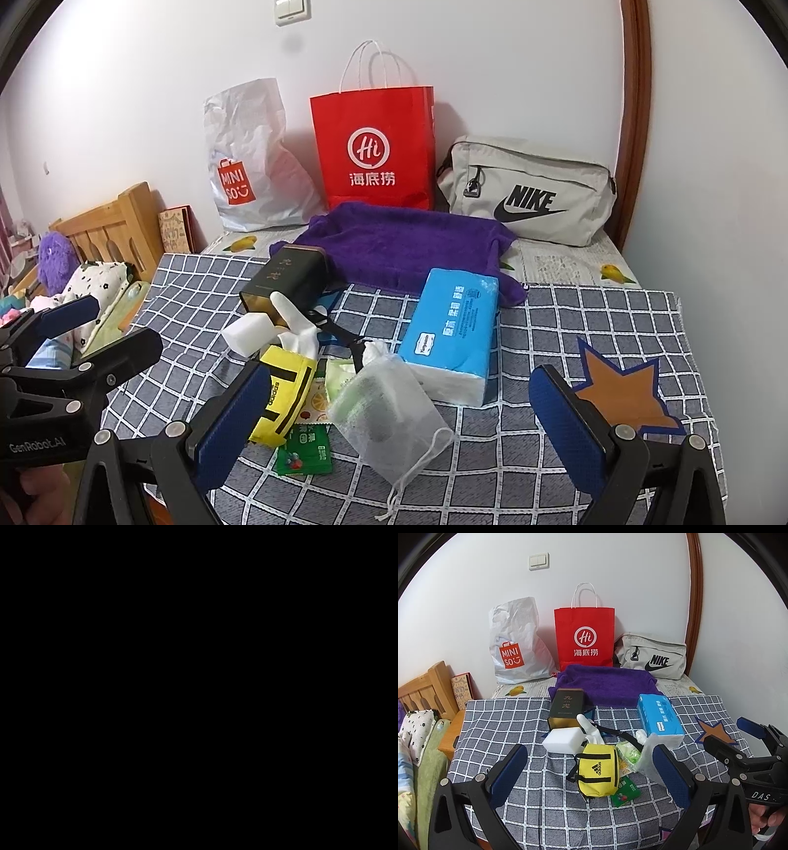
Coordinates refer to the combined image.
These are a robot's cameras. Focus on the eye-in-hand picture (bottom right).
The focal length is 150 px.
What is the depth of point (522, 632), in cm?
43.1
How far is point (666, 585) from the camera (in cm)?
51.4
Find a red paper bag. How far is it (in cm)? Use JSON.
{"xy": [584, 638], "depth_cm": 54.2}
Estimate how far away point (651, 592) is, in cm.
54.1
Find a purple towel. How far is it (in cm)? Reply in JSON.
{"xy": [607, 684], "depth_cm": 55.1}
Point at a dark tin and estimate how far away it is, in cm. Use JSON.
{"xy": [566, 709], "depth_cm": 34.9}
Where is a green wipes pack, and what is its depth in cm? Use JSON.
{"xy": [628, 752], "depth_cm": 29.2}
